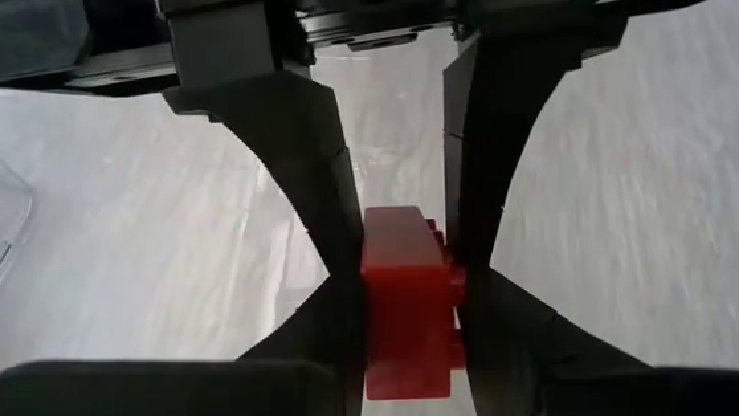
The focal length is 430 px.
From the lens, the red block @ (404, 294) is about 0.092 m away.
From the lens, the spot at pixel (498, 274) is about 0.094 m away.
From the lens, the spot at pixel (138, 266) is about 0.237 m away.
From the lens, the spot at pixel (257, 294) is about 0.227 m away.
